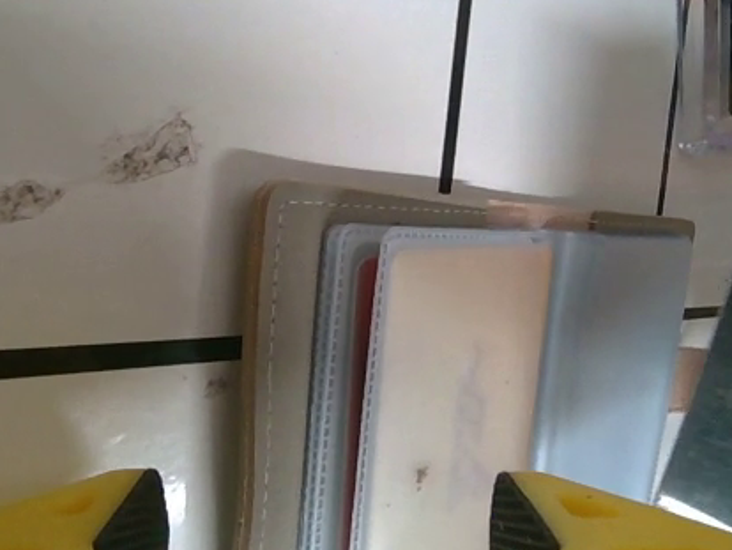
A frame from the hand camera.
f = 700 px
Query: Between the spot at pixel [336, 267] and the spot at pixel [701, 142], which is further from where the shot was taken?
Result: The spot at pixel [701, 142], it's more distant.
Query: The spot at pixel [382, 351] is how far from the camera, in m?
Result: The depth is 0.123 metres.
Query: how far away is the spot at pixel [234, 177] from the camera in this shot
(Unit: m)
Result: 0.108 metres, roughly.
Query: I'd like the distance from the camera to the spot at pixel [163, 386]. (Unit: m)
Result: Estimated at 0.105 metres.
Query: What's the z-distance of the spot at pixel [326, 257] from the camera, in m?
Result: Approximately 0.115 metres.
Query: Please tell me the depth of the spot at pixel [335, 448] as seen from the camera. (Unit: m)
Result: Close to 0.121 metres.
